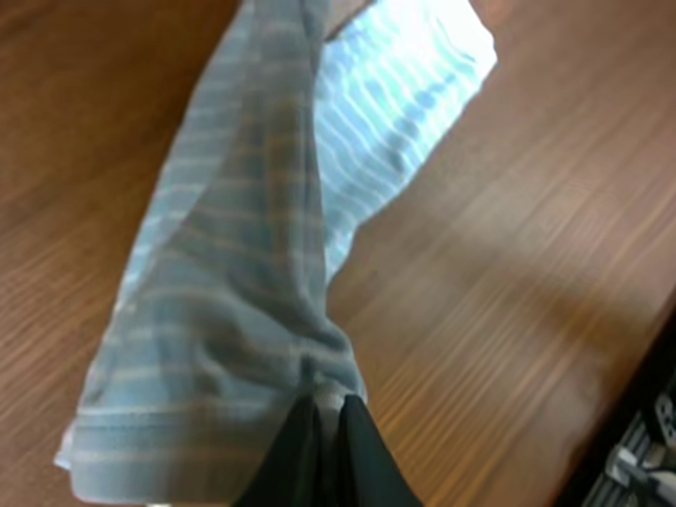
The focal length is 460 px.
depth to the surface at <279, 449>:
7 cm
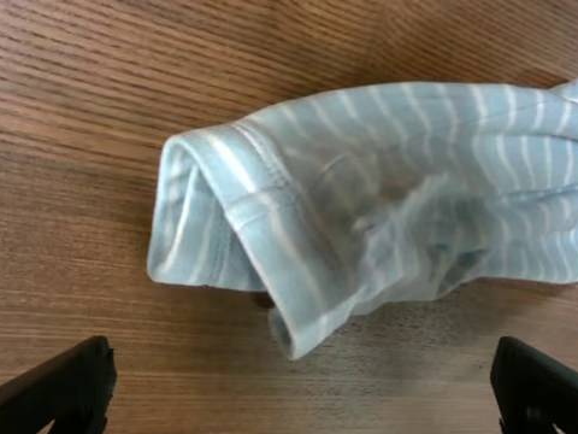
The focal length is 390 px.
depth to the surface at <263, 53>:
13 cm
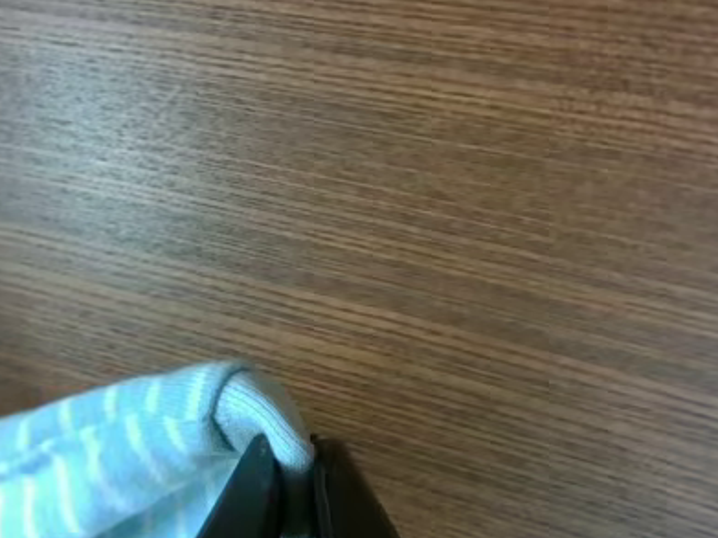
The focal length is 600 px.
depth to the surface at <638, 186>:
15 cm
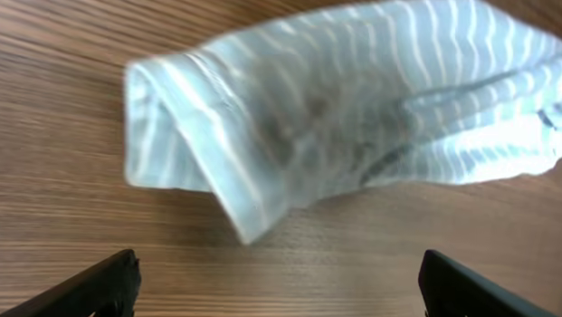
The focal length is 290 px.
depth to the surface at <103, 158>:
13 cm
